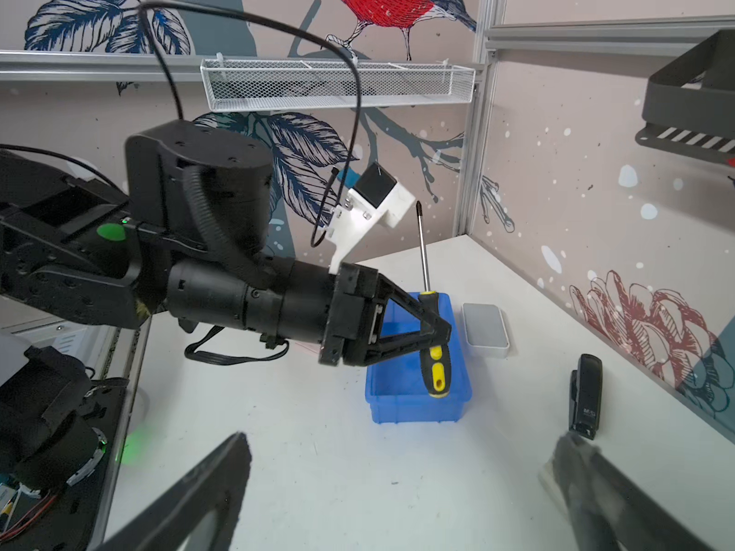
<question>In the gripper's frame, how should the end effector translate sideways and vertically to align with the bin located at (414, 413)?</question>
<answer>It's 1.3 cm to the right and 24.4 cm down in the gripper's frame.</answer>
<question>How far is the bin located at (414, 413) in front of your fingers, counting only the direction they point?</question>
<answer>Around 22.2 cm to go.</answer>
